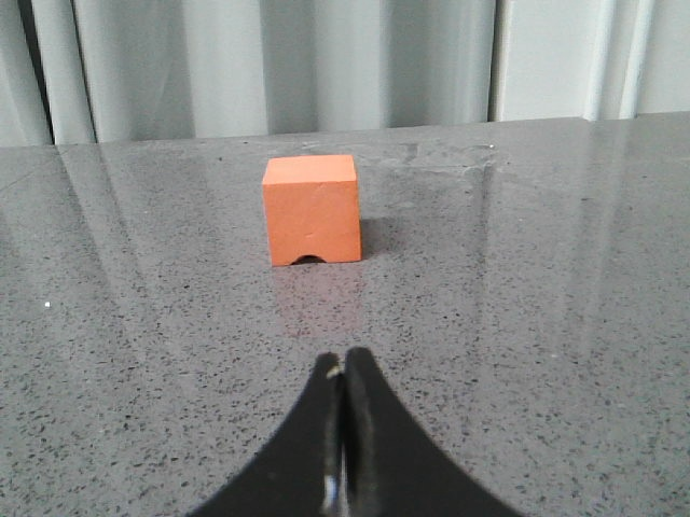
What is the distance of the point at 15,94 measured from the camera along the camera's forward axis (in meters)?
0.682

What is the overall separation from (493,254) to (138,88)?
0.543 m

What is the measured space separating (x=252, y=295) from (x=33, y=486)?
0.153 meters

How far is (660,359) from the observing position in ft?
0.846

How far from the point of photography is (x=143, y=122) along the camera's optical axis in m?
0.721

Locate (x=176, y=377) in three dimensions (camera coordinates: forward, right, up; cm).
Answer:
(26.0, -8.1, -6.4)

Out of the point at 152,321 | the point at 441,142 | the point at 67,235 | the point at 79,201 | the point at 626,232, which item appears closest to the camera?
the point at 152,321

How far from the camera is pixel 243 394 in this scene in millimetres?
247

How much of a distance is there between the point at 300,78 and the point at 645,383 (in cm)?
56.8

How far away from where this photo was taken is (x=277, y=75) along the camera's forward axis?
0.696 meters

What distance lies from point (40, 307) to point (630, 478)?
32.2cm

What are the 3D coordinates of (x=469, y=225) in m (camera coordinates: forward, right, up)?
(0.415, 0.100, 0.016)

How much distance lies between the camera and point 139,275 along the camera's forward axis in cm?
36.2

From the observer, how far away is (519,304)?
0.308m

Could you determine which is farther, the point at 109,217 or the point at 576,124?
the point at 576,124

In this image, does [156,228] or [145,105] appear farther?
[145,105]

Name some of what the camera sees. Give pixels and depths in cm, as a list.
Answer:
- orange cube (311, 208): 34.8 cm

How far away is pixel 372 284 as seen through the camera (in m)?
0.336
